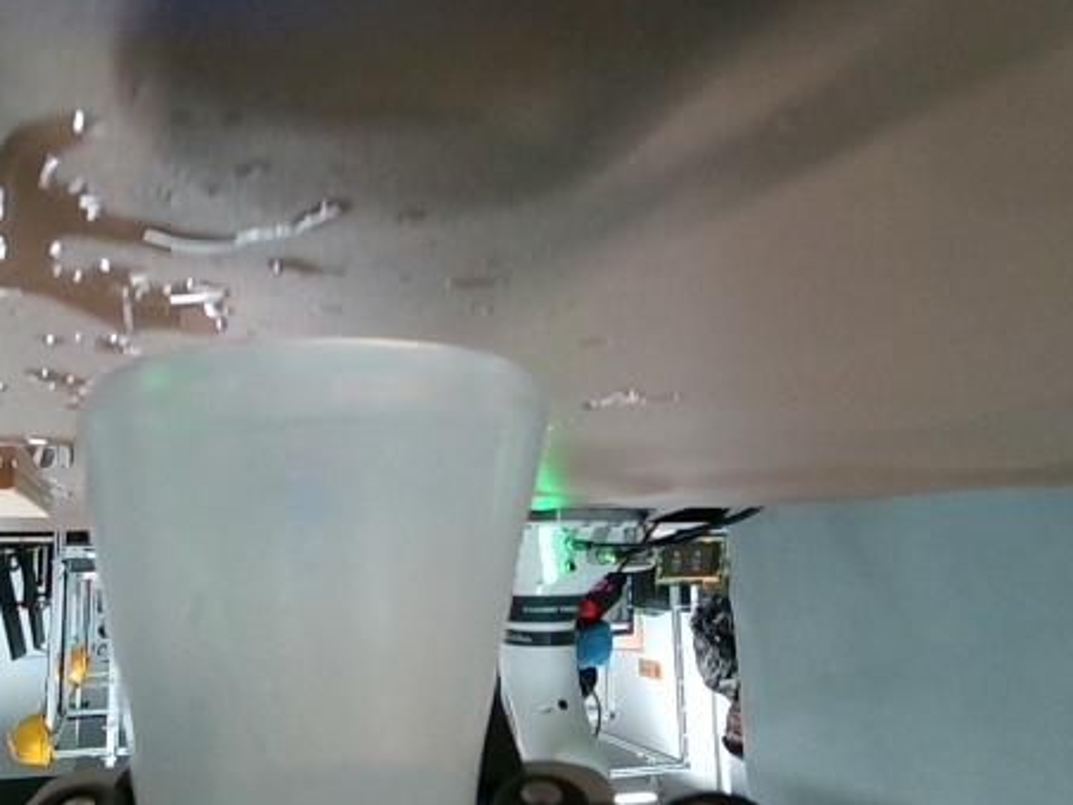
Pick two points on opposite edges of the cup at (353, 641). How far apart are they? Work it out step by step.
Real size ~ 5.2 cm
Endpoints: (112, 641), (499, 641)
Size in the image = 499 - 112 = 387 px
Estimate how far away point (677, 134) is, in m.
0.13
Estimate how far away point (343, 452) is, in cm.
10.9
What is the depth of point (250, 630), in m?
0.11
